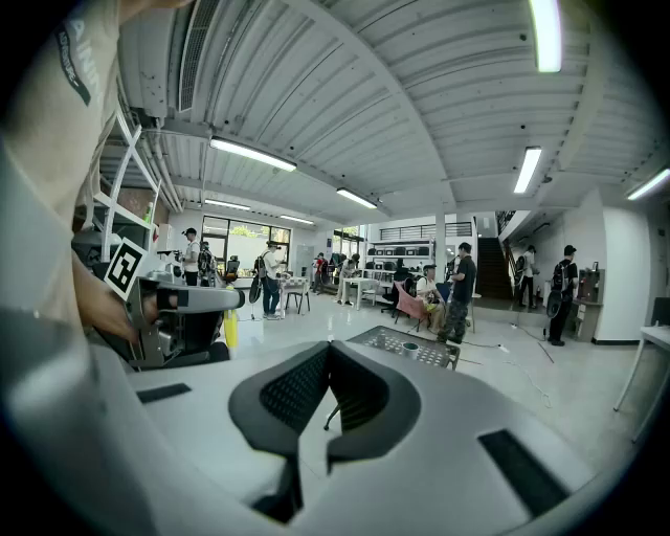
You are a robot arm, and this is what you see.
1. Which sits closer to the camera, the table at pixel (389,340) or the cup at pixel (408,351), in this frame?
The cup
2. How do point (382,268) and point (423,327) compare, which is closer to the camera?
Point (423,327)
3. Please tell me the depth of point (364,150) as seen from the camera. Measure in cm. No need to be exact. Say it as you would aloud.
Two hundred seven centimetres
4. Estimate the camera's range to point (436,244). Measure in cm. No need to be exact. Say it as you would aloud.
Three hundred sixty-nine centimetres
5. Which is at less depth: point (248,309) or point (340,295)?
Point (248,309)
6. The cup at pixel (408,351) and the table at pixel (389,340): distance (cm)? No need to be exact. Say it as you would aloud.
Thirty-seven centimetres
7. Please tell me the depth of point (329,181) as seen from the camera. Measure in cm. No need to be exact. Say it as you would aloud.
Two hundred ninety-one centimetres
